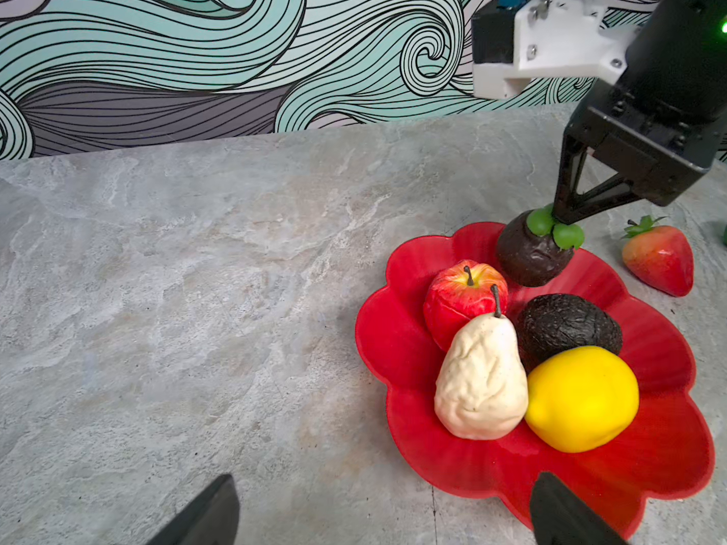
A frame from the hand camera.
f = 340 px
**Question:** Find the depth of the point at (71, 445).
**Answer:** 25.3 centimeters

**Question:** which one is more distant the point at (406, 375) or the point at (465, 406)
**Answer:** the point at (406, 375)

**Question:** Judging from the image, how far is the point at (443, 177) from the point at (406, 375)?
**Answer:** 32.6 centimeters

